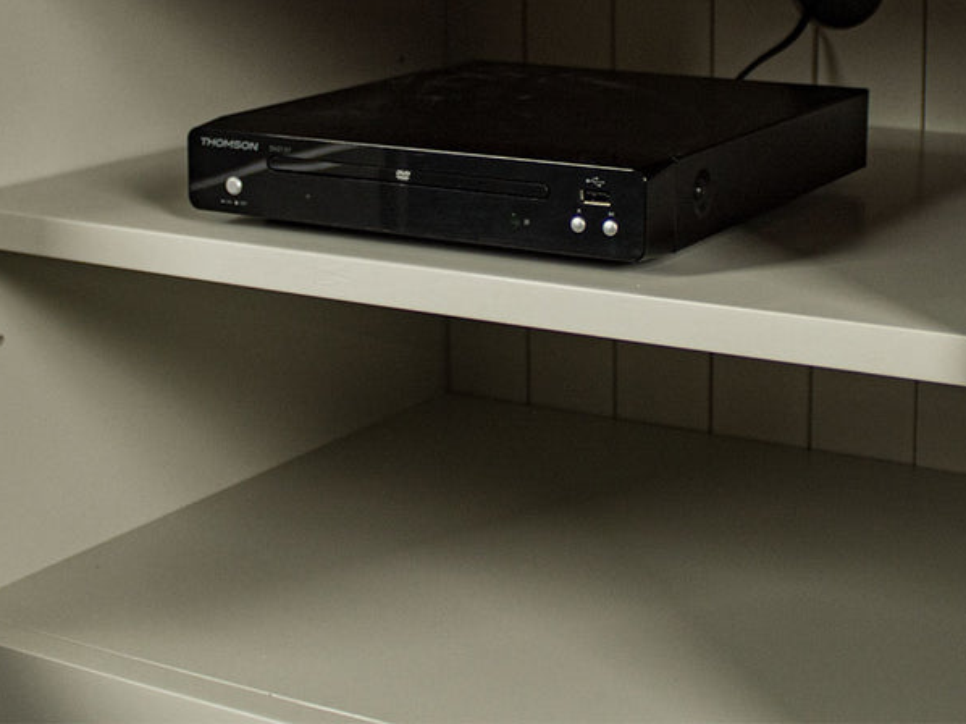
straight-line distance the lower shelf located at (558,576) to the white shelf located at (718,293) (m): 0.26
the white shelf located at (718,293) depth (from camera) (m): 0.97
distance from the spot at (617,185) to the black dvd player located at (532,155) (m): 0.04
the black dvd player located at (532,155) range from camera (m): 1.02
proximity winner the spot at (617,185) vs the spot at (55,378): spot at (617,185)
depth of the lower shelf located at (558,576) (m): 1.17
